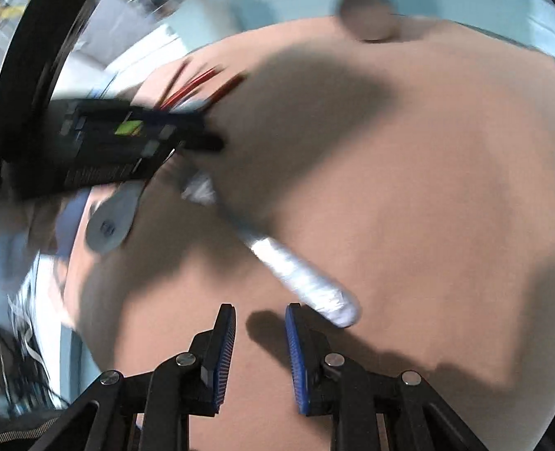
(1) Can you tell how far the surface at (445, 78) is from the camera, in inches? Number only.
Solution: 4.9
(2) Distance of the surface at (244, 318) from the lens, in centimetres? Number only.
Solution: 14.4
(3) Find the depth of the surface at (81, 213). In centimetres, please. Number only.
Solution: 31.6
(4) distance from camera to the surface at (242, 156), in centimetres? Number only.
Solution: 17.9
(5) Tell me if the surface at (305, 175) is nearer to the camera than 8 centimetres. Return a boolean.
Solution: false
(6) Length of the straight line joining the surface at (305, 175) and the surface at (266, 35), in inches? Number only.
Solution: 7.4
